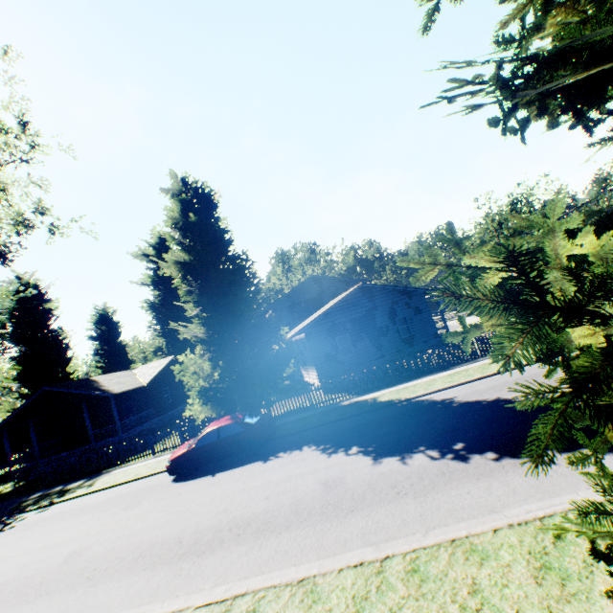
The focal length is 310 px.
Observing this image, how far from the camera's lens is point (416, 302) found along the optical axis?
78.1 feet

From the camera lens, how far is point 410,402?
13.5 metres

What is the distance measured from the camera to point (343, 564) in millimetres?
5352

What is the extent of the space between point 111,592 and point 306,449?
260 inches

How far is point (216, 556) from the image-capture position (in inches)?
271

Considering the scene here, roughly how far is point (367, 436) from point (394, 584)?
658 centimetres

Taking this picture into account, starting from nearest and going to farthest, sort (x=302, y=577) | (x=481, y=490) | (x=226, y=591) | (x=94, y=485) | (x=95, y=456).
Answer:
1. (x=302, y=577)
2. (x=226, y=591)
3. (x=481, y=490)
4. (x=94, y=485)
5. (x=95, y=456)

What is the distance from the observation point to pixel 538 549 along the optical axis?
448 centimetres

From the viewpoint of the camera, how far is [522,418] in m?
8.83

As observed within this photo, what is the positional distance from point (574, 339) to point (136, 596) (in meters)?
9.07

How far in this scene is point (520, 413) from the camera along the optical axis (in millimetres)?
9164

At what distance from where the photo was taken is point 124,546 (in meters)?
8.66

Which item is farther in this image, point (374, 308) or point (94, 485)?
point (374, 308)

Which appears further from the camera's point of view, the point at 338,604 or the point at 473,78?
the point at 338,604

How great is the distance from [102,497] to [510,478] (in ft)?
53.2

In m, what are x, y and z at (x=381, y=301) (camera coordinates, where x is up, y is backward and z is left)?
(0.40, -23.12, -5.67)

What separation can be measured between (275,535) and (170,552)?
290cm

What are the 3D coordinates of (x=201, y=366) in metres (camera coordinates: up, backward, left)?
(-3.38, -17.31, 5.92)

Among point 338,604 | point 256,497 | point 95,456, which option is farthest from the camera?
point 95,456

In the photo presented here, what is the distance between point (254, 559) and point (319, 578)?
1873 mm

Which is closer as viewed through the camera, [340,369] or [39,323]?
[340,369]

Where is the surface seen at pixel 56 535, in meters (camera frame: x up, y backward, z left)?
(-8.23, -10.99, 8.95)

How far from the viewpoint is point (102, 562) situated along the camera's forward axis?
8.16 m
